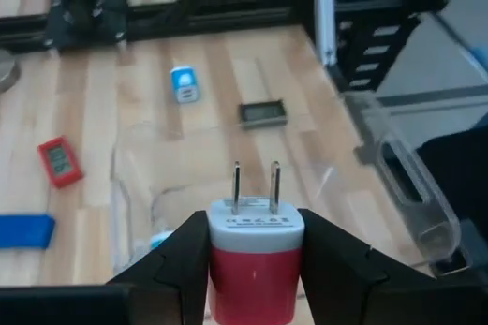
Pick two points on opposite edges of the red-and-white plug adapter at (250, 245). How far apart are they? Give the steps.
Actual size: about 2.7 cm
Opposite edges: (212, 247), (302, 244)
Size in the image = sqrt((302 - 212)^2 + (247 - 244)^2) = 90 px
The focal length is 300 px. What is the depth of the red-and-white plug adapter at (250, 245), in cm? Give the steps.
Depth = focal length * actual size / size in the image = 300 * 2.7 / 90 = 9.0 cm
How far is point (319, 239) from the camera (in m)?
0.08
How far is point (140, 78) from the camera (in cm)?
46.1
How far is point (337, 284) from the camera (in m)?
0.07
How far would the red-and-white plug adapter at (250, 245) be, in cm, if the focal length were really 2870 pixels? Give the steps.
Depth = focal length * actual size / size in the image = 2870 * 2.7 / 90 = 86.1 cm
